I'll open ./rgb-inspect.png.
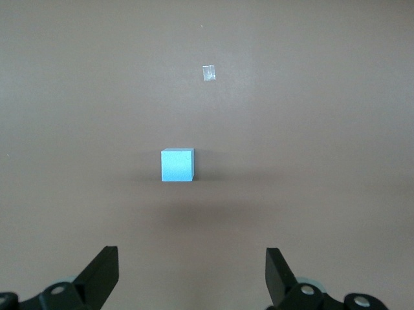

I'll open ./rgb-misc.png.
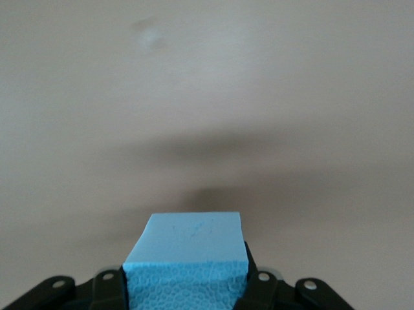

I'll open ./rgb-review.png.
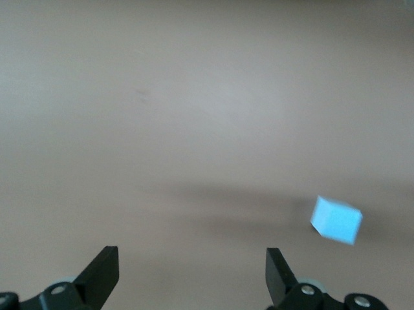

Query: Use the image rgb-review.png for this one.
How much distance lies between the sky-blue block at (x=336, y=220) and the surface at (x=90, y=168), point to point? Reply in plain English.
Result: Roughly 51.5 centimeters.
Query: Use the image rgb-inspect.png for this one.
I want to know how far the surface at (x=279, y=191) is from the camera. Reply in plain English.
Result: It's roughly 55.3 centimeters from the lens.
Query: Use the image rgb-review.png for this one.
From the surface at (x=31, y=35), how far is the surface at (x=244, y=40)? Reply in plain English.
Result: Looks like 46.0 centimeters.
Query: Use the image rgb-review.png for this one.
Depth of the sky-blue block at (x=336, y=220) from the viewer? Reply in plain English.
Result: Its depth is about 45.6 centimeters.
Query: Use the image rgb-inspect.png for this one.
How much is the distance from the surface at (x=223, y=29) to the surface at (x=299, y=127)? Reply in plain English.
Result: I get 25.4 centimeters.
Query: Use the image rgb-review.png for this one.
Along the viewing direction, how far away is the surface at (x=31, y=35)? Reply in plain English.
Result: It's roughly 54.0 centimeters from the lens.
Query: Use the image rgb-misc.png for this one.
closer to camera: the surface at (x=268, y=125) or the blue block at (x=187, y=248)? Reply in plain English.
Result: The blue block at (x=187, y=248) is closer.
